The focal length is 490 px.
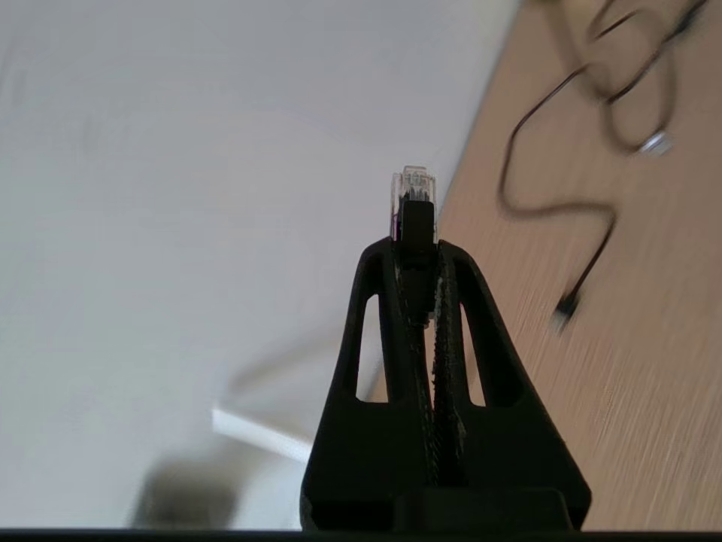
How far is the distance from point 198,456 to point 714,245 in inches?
17.01

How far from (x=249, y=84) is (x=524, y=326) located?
12.20 inches

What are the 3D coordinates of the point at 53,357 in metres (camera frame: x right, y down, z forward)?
(-0.232, 0.065, 0.375)

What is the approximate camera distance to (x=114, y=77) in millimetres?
379

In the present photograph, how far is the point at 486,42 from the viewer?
0.55 meters

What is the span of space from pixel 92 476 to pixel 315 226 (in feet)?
0.92

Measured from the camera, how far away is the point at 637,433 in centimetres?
30.2

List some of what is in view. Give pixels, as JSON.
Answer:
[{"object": "ethernet cable", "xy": [412, 198]}]

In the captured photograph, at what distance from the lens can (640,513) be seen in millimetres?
285

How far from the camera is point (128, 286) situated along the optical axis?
0.40 metres

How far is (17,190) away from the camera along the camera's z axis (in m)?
0.36

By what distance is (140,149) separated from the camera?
15.38 inches

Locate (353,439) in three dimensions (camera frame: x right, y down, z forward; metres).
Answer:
(-0.001, 0.026, 0.076)

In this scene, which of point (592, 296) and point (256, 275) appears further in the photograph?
point (256, 275)

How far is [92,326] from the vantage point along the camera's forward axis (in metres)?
0.39

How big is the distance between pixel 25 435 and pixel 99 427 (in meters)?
0.05

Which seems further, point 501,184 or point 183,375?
point 501,184

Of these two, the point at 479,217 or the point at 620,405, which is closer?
the point at 620,405
